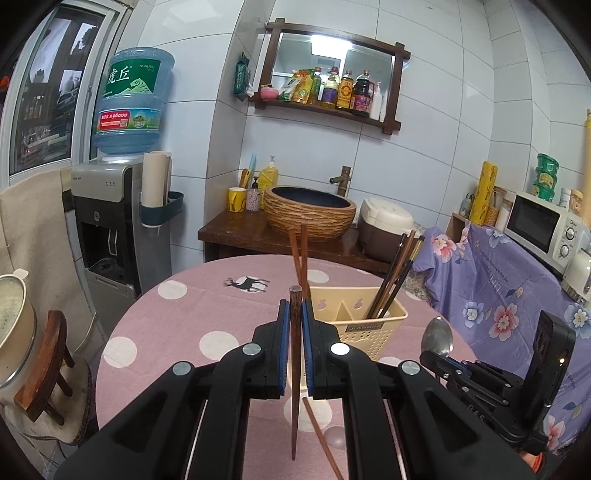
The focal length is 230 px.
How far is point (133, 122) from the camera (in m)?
0.493
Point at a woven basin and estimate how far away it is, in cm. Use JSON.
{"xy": [329, 214], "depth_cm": 78.0}
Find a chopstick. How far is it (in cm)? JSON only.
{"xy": [306, 404], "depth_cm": 27.7}
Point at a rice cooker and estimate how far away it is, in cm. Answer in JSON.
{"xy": [382, 222], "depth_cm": 72.5}
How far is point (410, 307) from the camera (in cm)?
55.4
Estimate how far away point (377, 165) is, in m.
1.094
